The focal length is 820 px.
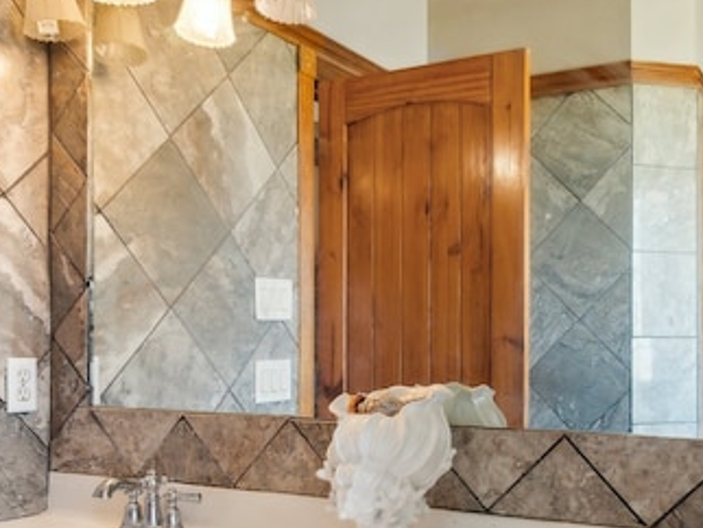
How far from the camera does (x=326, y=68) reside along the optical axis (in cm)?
158

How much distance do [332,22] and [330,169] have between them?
0.90 feet

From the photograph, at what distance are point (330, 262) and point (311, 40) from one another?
429mm

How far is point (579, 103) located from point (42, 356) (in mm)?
1245

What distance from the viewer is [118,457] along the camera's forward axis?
1719 mm

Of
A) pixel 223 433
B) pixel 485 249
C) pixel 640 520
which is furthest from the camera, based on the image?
pixel 223 433

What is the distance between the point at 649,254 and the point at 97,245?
117 centimetres

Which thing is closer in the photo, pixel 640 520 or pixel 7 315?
pixel 640 520

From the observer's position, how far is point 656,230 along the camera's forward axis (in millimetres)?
1199

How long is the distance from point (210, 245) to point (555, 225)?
750 mm

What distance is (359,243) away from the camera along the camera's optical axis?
1497mm

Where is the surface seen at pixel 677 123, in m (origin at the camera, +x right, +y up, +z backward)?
(0.49, 0.21, -1.21)

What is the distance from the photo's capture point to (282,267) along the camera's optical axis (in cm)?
159

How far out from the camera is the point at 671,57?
124 centimetres

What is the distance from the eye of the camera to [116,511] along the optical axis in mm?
1694

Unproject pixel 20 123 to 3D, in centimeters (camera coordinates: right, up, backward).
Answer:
(-69, 29, -183)

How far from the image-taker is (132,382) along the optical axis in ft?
5.78

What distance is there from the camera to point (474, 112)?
4.56 feet

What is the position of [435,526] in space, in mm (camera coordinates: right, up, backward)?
(140, -439, -1316)

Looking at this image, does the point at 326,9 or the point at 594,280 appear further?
the point at 326,9

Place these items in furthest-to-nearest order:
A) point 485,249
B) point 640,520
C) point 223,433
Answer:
point 223,433 > point 485,249 > point 640,520

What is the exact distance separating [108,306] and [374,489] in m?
0.88

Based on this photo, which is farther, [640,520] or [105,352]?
[105,352]
